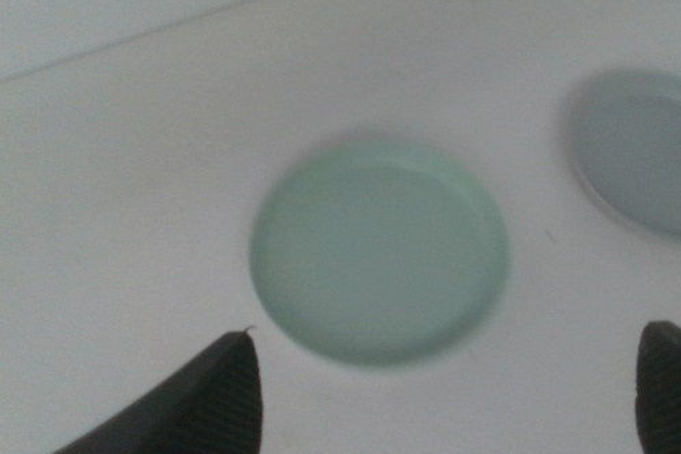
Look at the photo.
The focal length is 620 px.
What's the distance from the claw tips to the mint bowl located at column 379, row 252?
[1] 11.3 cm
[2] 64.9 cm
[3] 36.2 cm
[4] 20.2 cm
3
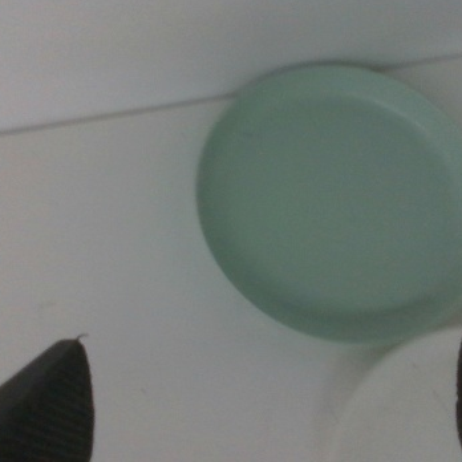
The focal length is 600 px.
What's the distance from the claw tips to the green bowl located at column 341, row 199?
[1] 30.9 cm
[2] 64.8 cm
1
